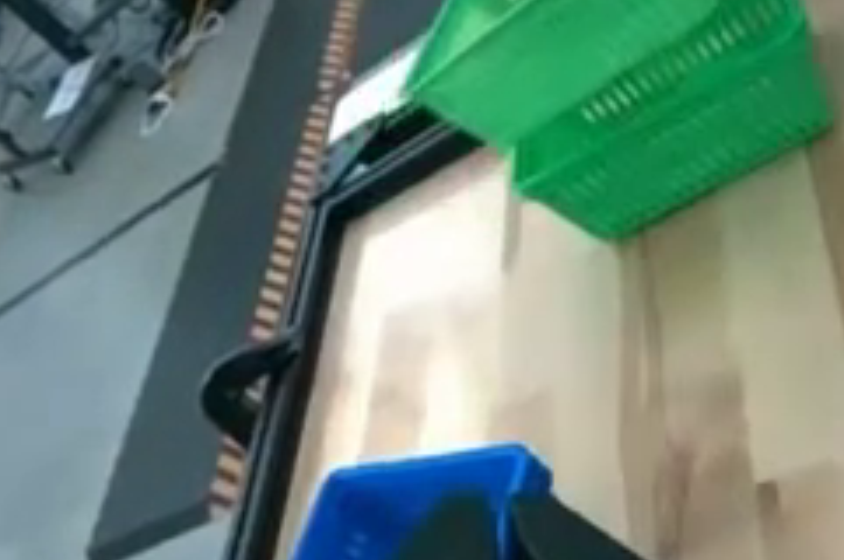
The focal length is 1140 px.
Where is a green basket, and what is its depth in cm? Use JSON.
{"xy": [716, 106], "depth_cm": 50.6}
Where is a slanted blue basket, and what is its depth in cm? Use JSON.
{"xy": [372, 502], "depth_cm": 48.1}
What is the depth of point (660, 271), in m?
0.540
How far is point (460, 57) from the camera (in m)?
0.500
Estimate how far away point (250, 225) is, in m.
3.085
